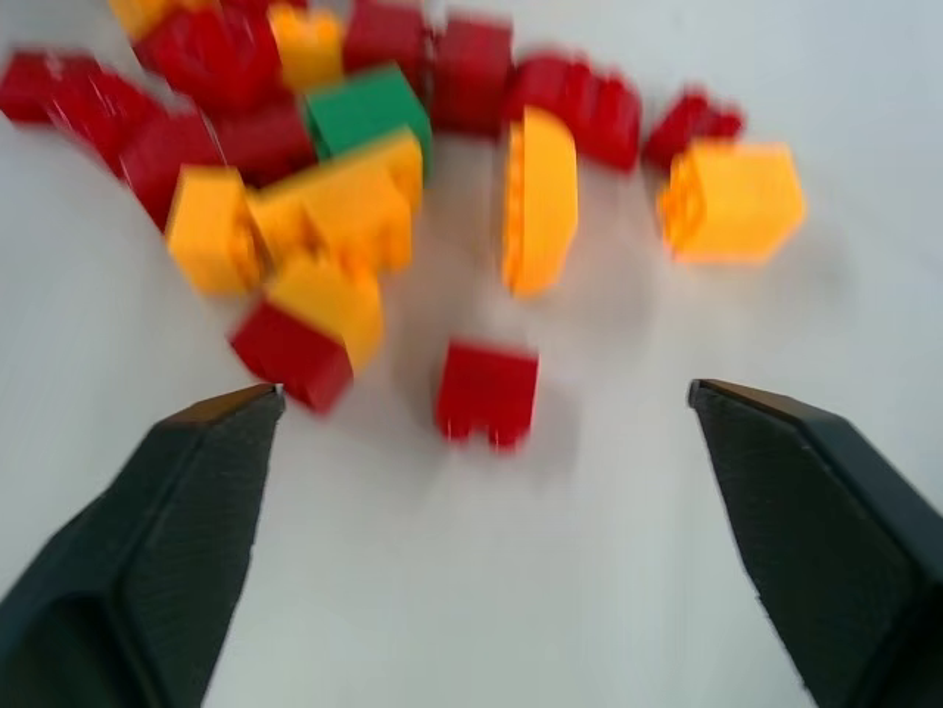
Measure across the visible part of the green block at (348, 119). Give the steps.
Real span ≈ 4.1 cm
Endpoints: (305, 119), (428, 119)
Span in pixels = 428 - 305 = 123 px
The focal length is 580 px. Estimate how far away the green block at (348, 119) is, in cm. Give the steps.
Depth = focal length * real span / span in pixels = 580 * 4.1 / 123 = 19.3 cm
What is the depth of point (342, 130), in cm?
19.1
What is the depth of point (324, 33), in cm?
20.8
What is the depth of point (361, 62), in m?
0.211
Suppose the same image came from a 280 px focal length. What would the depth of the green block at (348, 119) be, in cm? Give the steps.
Depth = focal length * real span / span in pixels = 280 * 4.1 / 123 = 9.3 cm
